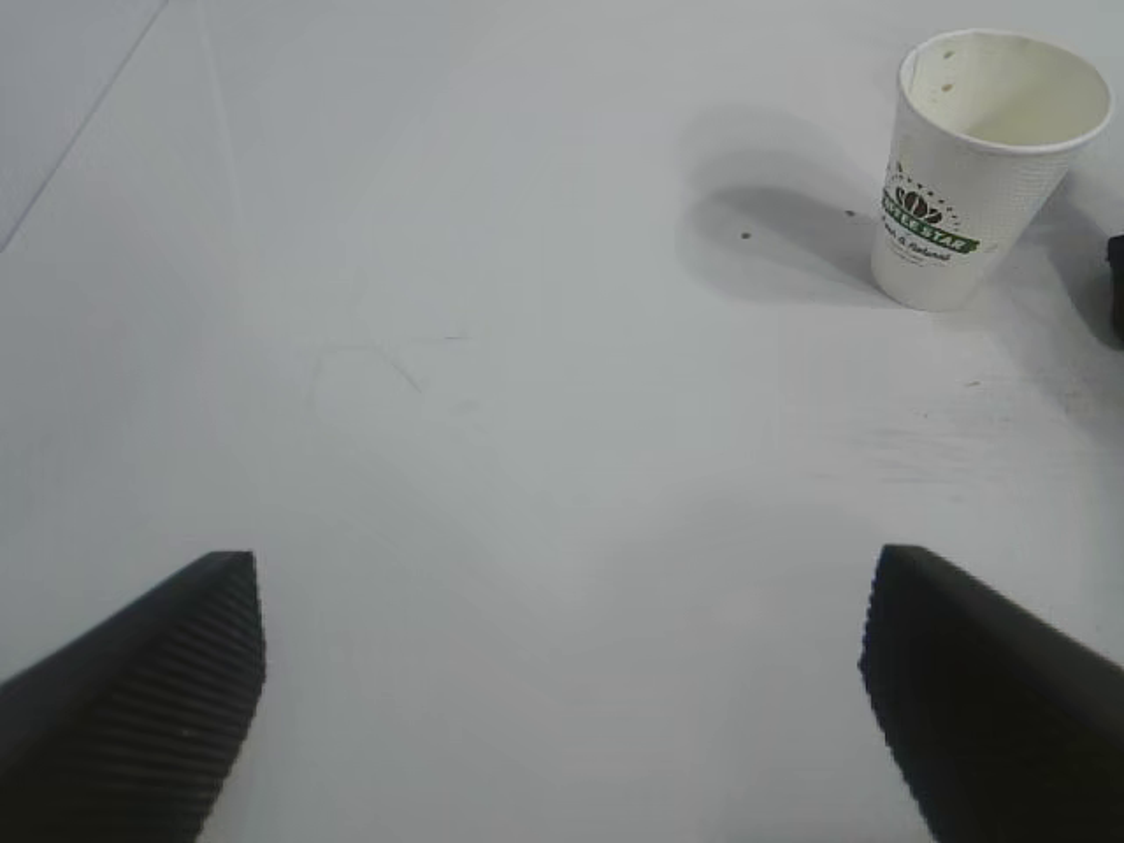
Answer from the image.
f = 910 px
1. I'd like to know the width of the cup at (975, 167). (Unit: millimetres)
Close to 80 mm.
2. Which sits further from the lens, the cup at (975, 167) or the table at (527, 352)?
The table lies farther out.
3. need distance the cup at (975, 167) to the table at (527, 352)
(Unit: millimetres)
I'd say 217 mm.
